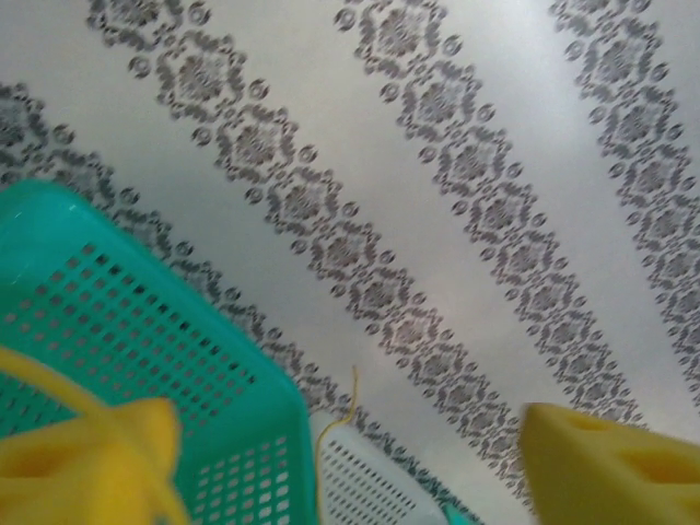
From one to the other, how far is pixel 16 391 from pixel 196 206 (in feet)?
0.57

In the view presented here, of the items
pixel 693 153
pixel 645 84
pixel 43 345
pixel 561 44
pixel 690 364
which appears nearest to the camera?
pixel 43 345

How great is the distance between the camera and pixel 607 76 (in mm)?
343

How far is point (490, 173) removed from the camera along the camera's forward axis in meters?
0.37

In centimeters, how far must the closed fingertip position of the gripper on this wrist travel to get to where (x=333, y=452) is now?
34.5

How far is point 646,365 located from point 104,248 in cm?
59.2

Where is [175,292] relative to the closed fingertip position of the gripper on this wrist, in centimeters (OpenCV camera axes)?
(-12.1, -1.5, 21.4)

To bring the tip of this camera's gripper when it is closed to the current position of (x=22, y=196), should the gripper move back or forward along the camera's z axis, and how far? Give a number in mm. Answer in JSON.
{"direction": "forward", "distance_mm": 136}

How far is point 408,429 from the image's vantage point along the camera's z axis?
1.684 feet

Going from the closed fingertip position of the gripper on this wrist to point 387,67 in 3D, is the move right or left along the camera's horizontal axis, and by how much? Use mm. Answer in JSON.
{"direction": "right", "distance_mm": 33}

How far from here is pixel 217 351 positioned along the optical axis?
1.103ft

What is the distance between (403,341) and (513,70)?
26.7cm

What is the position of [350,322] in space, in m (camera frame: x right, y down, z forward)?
(0.008, 0.055, 0.427)

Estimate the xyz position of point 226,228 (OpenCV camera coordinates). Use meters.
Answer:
(-0.097, -0.032, 0.362)

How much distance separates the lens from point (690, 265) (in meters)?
0.45

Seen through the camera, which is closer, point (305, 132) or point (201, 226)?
point (305, 132)

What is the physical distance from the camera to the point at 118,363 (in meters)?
0.31

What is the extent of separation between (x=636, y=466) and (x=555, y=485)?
0.64 inches

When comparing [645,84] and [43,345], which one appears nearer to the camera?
[43,345]

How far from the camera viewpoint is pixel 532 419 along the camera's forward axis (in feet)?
0.29

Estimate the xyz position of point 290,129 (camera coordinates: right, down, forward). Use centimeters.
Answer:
(-4.0, -10.5, 33.0)

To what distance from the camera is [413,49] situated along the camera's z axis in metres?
0.31

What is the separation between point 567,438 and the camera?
7.6cm

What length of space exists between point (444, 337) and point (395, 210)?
15.8cm

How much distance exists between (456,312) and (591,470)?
37.8 cm

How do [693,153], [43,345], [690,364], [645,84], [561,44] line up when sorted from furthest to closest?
[690,364], [693,153], [645,84], [561,44], [43,345]

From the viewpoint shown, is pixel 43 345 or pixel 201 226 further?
pixel 201 226
